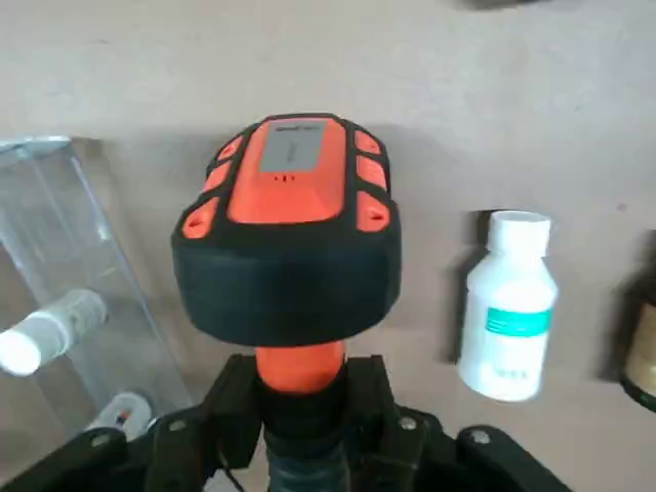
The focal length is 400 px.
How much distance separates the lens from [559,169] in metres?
0.221

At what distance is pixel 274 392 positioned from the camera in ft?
0.380

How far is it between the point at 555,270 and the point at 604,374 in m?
0.084

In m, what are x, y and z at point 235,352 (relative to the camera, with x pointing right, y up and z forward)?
(-0.067, -0.071, 0.277)

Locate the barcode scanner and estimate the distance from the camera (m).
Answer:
[292, 236], 0.085 m

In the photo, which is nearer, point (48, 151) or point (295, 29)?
point (295, 29)

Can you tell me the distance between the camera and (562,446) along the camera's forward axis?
10.97 inches

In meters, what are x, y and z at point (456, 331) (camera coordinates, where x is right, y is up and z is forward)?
(0.082, -0.053, 0.257)

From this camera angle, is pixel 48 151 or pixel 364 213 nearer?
pixel 364 213

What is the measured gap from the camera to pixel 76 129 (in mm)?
237

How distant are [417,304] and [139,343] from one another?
0.642ft

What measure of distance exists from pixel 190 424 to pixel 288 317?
1.68 inches

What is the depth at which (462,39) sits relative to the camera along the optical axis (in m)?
0.205

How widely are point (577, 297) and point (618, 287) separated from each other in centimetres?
2.4

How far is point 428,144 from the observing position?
0.223 metres

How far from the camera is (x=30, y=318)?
0.215 m

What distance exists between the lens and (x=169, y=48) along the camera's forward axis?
219 millimetres

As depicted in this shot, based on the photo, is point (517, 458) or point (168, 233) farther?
point (168, 233)
